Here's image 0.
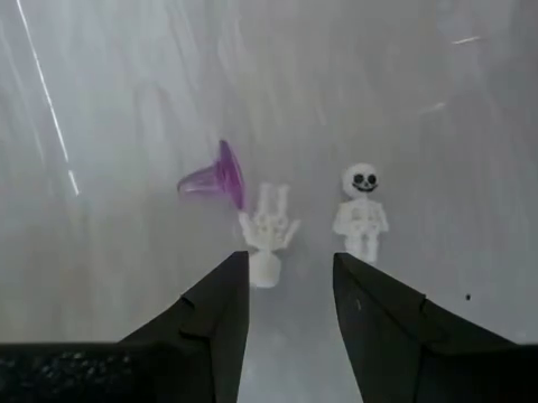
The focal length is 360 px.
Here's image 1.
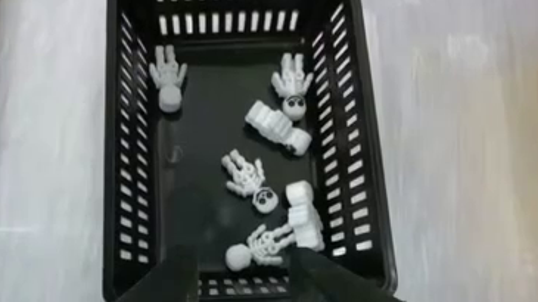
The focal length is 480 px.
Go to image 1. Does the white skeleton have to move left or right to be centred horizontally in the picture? right
